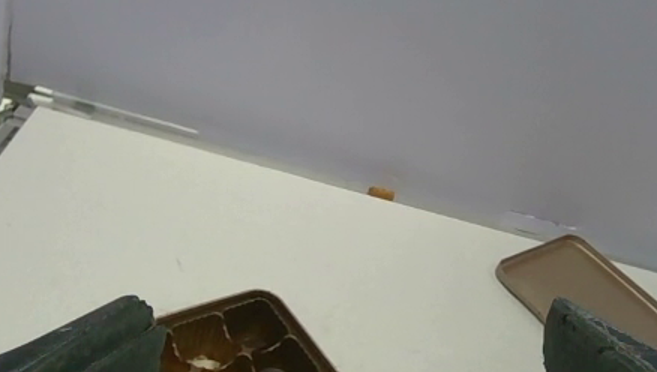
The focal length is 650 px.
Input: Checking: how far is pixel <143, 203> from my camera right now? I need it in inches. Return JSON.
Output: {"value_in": 25.9}
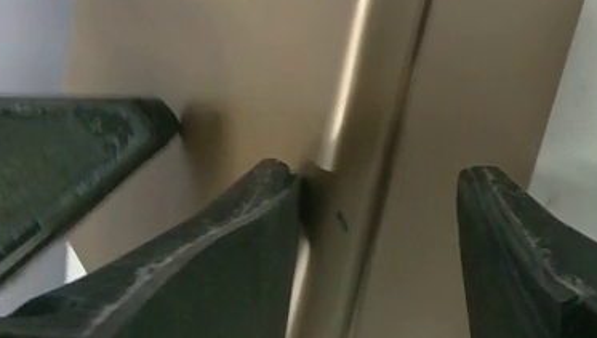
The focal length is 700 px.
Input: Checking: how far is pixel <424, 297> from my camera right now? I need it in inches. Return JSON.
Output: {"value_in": 6.8}
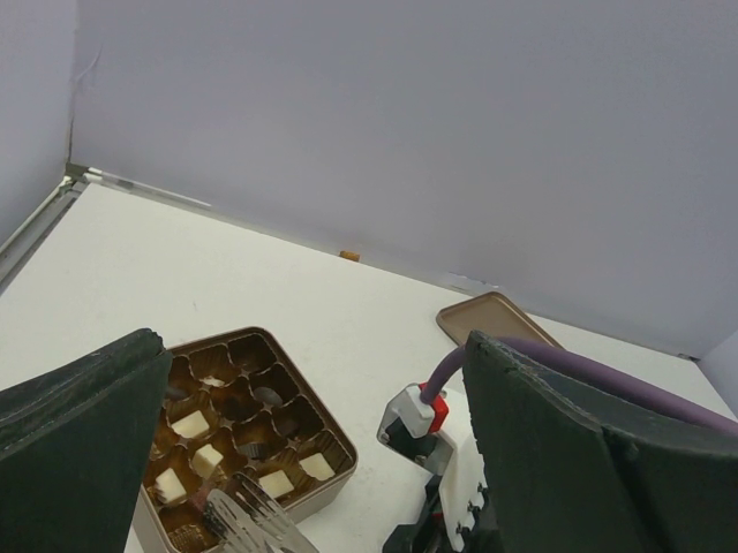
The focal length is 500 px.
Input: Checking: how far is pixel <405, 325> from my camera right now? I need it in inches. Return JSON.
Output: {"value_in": 28.5}
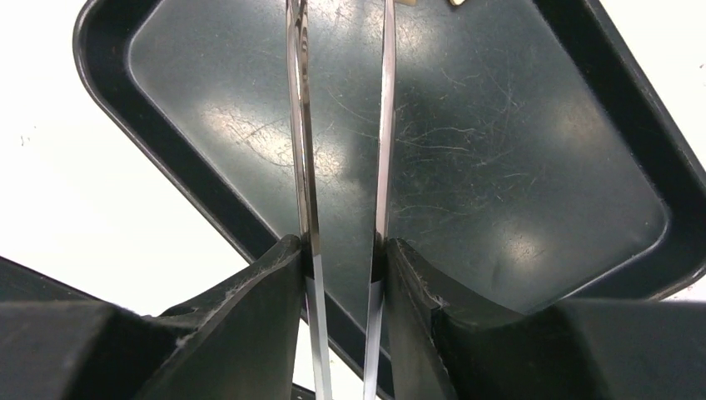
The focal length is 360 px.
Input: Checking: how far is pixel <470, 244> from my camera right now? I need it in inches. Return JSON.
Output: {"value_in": 9.6}
